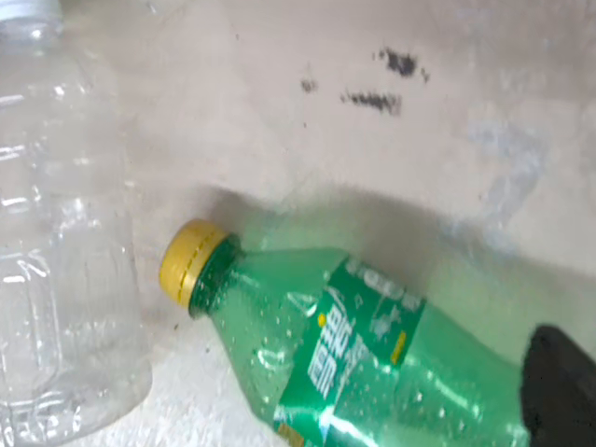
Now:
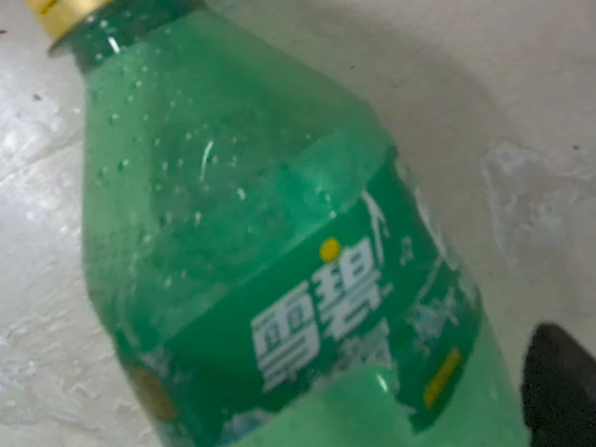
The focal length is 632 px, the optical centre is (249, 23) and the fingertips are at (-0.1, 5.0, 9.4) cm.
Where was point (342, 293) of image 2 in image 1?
[334, 335]
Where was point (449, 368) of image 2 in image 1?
[401, 341]
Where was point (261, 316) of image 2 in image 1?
[309, 366]
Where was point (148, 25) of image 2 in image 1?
[222, 276]
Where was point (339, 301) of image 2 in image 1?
[334, 339]
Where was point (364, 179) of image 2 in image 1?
[327, 280]
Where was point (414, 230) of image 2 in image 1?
[361, 290]
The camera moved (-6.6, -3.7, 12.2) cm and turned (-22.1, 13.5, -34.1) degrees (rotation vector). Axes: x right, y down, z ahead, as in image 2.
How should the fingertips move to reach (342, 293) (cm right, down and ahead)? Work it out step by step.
Match in image 1: (334, 335)
Lens distortion: small, but non-square pixels can throw off triangulation
Depth by eye ~ 9.2 cm
Right of the camera ~ 1.4 cm
Down from the camera ~ 3.7 cm
Offset = (right, down, depth) - fingertips = (1.4, 3.7, 9.2) - (-0.1, 5.0, 9.4) = (1.5, -1.3, -0.2) cm
Between the fingers? maybe
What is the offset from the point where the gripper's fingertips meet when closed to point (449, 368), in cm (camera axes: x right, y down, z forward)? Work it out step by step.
Match in image 1: (401, 341)
Lens distortion: small
With the camera's turn undone = (401, 341) rotated by (22.1, -13.5, 34.1) degrees = (133, 71)
Shift in x = 133 - 449 = -316 px
Pixels from centre = 133 - 249 = -116 px
Depth = (focal length * move right - pixels from centre * move ahead) / shift = (632 * (-6.6) - (-116) * 12.2) / (-316) = (-4171.2 - (-1415.2)) / (-316) = -2756 / (-316) = 8.7 cm
Right of the camera ~ 2.8 cm
Down from the camera ~ 4.4 cm
Offset = (right, down, depth) - fingertips = (2.8, 4.4, 8.7) - (-0.1, 5.0, 9.4) = (2.9, -0.6, -0.7) cm
Between the fingers? maybe
